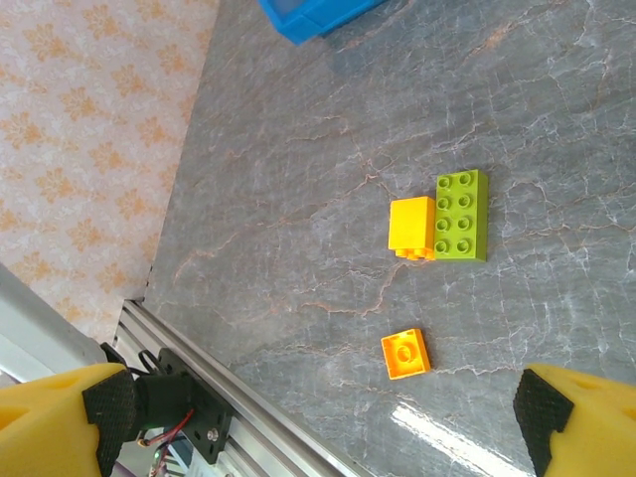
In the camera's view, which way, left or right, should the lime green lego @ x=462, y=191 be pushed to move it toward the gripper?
Left.
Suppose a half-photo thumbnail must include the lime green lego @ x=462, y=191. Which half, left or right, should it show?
Right.
